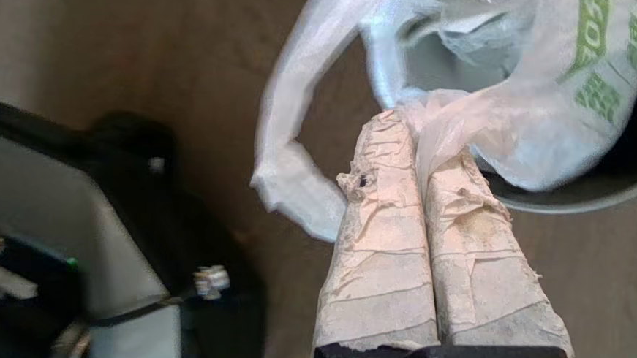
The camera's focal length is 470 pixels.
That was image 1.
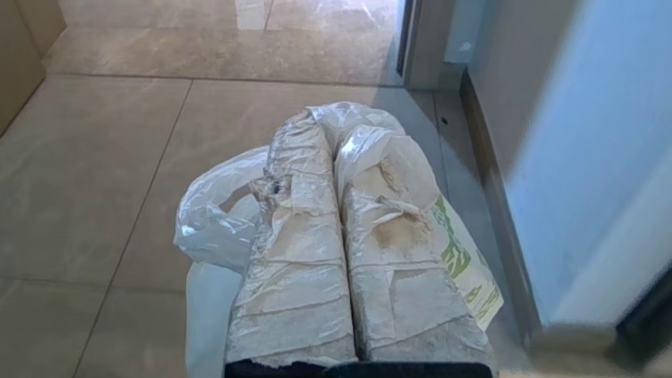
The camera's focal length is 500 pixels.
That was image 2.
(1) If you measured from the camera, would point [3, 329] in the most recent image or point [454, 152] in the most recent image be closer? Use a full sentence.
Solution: Between point [3, 329] in the most recent image and point [454, 152] in the most recent image, the one closer to the camera is point [3, 329] in the most recent image.
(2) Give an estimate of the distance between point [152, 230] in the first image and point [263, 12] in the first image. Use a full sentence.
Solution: Point [152, 230] in the first image and point [263, 12] in the first image sit about 331mm from each other.
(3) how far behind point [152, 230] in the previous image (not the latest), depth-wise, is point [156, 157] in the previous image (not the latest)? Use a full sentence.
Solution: From the viewpoint, point [156, 157] in the previous image (not the latest) is farther than point [152, 230] in the previous image (not the latest) by approximately 207mm.
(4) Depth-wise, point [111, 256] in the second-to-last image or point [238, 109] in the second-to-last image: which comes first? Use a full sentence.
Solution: Looking at point [111, 256] in the second-to-last image and point [238, 109] in the second-to-last image, the camera sits closer to point [111, 256] in the second-to-last image.
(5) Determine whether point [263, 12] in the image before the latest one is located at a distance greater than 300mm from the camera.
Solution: yes
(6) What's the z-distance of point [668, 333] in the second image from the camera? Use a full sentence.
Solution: The distance from the camera to point [668, 333] in the second image is 718mm.
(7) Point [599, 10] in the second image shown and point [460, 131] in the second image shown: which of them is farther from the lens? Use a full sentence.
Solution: Ranking point [599, 10] in the second image shown and point [460, 131] in the second image shown by depth, the farther comes out as point [460, 131] in the second image shown.
